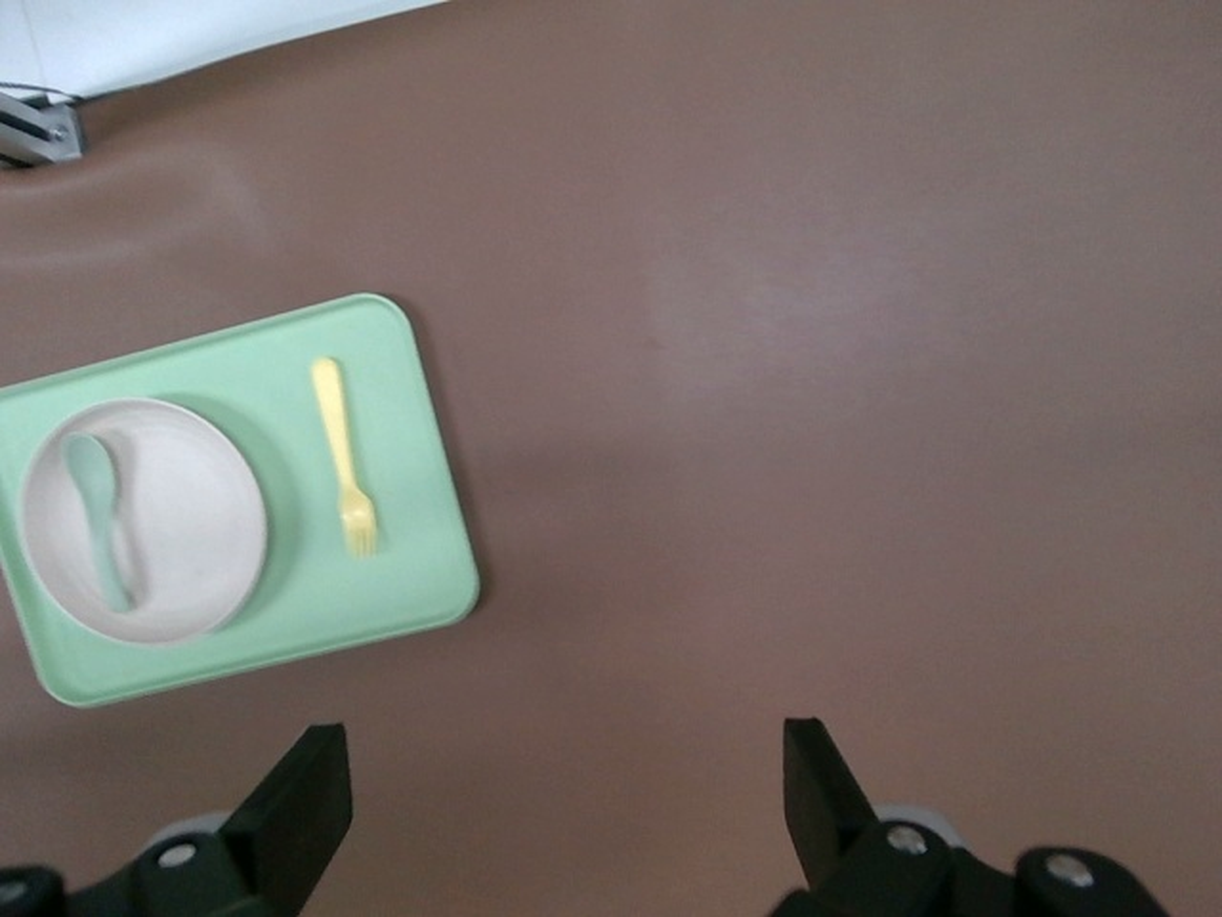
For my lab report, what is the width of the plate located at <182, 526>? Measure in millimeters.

approximately 192mm

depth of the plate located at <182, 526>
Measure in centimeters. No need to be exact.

approximately 59cm

